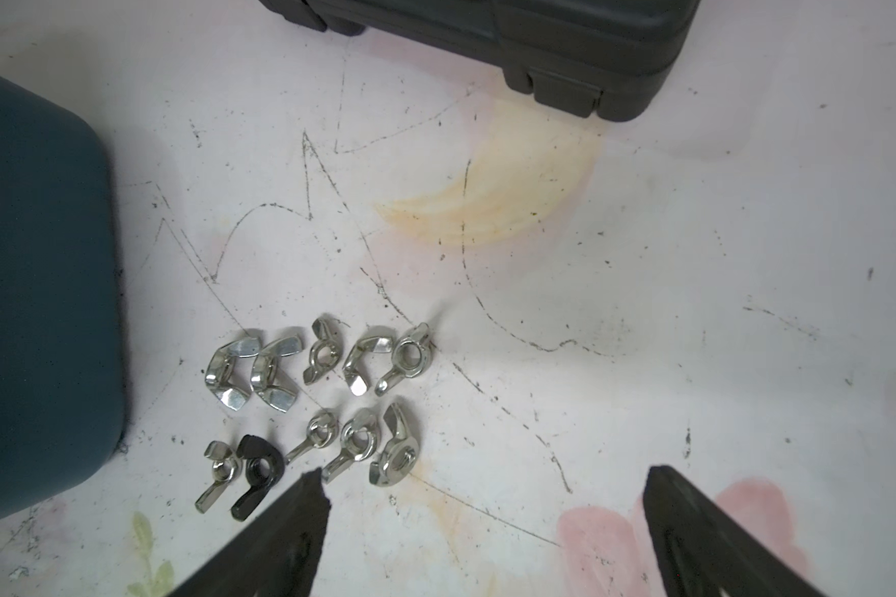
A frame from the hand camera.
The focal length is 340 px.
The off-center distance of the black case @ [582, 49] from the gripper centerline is 0.04 metres to the right.
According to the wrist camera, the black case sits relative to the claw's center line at 0.11 metres up.
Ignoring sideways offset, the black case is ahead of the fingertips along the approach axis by 0.09 metres.
